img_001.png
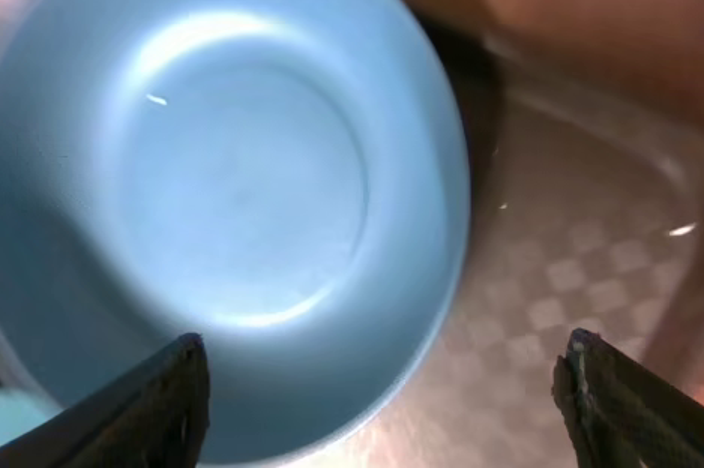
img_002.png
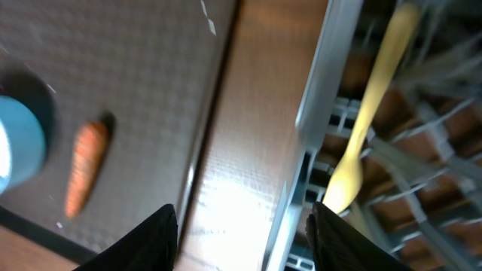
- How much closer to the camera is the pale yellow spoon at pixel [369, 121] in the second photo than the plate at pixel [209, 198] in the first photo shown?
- 4.6 centimetres
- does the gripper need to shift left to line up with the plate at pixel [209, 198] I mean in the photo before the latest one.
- Yes
